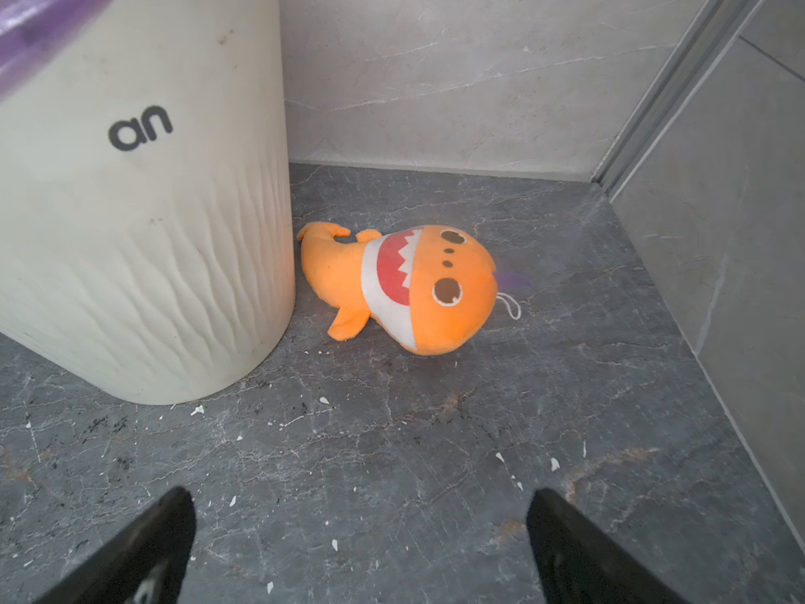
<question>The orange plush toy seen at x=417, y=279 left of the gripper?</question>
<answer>No.</answer>
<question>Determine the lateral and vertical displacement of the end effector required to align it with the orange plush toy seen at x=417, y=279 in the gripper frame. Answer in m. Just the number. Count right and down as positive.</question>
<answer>(0.047, 0.021)</answer>
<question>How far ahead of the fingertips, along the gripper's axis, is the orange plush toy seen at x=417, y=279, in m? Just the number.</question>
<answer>0.199</answer>
